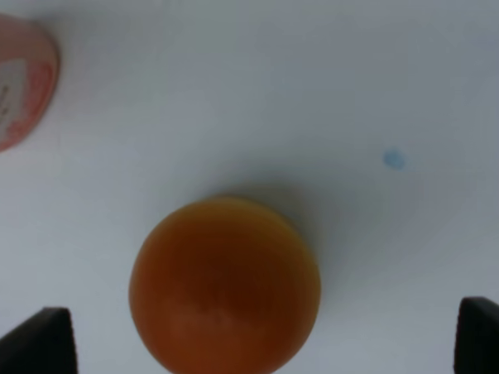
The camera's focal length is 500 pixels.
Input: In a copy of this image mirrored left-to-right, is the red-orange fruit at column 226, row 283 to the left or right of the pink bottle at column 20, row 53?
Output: left
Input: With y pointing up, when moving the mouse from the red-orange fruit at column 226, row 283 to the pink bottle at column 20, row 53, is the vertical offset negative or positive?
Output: positive
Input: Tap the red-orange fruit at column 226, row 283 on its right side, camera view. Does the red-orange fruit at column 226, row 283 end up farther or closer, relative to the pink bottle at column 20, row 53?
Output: closer
